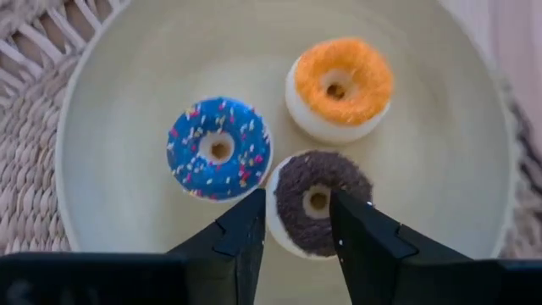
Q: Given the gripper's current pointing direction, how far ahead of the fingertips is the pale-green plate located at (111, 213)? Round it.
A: approximately 1 centimeter
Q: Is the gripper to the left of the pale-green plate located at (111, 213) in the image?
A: no
